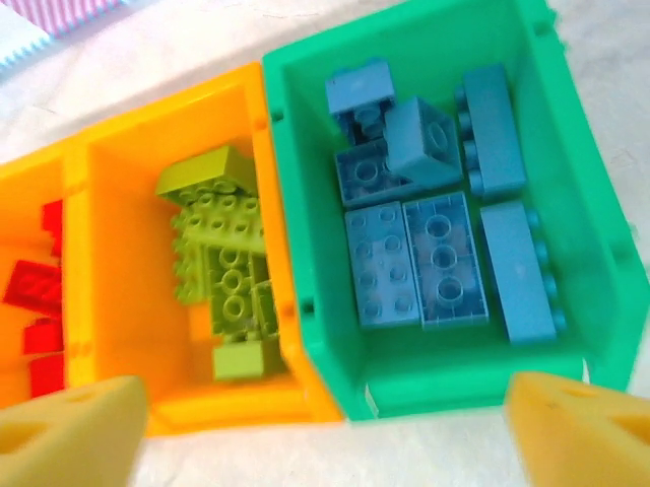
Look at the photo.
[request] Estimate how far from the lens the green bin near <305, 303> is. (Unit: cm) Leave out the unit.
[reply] 16.4
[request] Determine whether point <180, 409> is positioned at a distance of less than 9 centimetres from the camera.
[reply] nope
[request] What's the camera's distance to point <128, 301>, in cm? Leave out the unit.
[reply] 22.4
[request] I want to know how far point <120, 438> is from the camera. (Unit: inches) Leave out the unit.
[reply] 3.3
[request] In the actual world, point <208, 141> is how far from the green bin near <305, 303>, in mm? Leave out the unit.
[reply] 127
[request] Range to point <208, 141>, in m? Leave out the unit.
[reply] 0.236
